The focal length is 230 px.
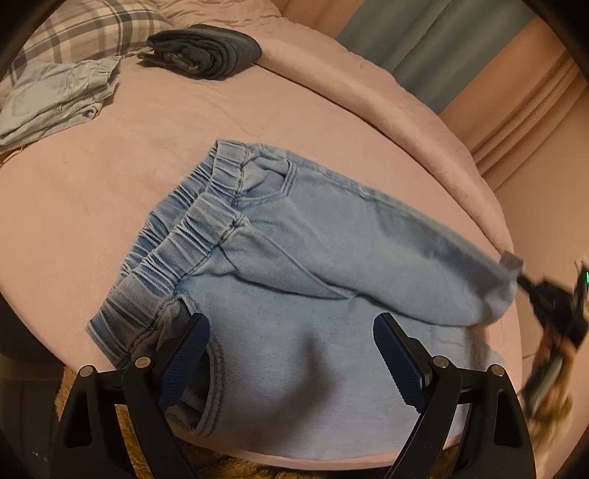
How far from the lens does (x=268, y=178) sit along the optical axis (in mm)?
196

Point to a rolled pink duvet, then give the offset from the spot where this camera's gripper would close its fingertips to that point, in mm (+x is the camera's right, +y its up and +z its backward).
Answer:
(368, 92), offset (197, 452, -337)

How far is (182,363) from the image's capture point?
7.6 cm

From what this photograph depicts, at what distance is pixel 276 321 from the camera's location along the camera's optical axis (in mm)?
166

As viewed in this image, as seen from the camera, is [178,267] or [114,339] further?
[178,267]

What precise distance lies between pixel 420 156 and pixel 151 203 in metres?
0.64

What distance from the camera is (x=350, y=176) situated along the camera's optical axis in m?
0.33

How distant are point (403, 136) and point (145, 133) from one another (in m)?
0.59

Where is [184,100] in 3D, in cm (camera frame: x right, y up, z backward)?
(-16.8, 23.2, -26.3)

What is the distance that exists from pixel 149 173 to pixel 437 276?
336mm

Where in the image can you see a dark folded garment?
(206, 50)

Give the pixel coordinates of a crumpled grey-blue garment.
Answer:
(55, 99)

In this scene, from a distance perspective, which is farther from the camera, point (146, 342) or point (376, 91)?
point (376, 91)

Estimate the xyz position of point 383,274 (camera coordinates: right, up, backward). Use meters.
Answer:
(0.087, -0.023, -0.209)

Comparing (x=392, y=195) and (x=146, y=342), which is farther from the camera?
(x=392, y=195)

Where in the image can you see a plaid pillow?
(85,29)

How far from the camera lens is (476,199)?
22.01 inches

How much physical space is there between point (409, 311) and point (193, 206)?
234 millimetres

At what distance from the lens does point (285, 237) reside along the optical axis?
18.0 cm

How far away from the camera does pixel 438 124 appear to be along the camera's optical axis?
82.0 centimetres

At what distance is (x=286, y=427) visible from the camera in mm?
128

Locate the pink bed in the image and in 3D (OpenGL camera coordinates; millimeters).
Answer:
(110, 192), at (-172, 55, -156)
